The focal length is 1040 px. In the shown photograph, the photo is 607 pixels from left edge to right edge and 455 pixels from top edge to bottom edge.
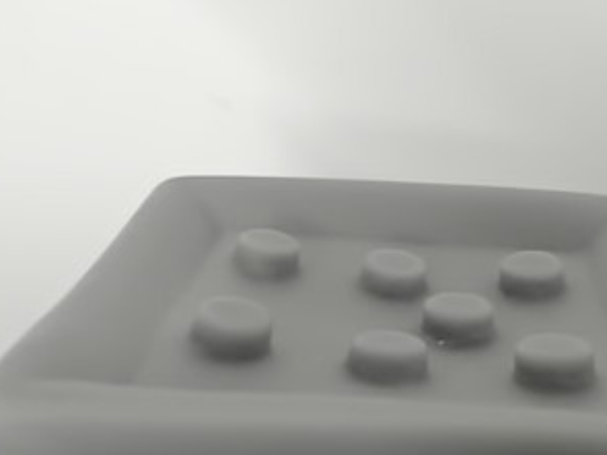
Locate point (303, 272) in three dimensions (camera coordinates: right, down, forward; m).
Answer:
(0.000, 0.004, 0.093)

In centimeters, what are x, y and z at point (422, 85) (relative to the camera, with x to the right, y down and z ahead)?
(1.8, -2.2, 15.8)

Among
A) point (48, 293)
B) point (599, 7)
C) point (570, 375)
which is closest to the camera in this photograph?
point (570, 375)

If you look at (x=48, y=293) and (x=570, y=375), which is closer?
(x=570, y=375)

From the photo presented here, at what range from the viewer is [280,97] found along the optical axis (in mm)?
161

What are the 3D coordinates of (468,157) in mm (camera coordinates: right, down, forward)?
(26, -11, 160)

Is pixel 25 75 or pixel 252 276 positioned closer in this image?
pixel 252 276

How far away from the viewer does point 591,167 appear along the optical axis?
0.159 m

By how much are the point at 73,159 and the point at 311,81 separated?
0.129 feet

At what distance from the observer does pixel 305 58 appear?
0.159m

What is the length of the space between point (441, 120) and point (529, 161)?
0.015m

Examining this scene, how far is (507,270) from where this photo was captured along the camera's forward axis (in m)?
0.091

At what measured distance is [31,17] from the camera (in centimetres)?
16.2

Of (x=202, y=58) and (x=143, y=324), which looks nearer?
(x=143, y=324)

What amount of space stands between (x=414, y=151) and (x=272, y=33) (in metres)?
0.028

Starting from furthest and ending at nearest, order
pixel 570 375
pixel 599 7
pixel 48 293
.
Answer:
1. pixel 48 293
2. pixel 599 7
3. pixel 570 375

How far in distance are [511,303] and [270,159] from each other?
0.080m

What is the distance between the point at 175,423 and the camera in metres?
0.069

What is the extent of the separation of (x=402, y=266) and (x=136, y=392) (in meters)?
0.028

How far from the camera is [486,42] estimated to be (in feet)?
0.509

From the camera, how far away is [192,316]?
0.084 meters

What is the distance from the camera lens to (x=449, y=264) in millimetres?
96
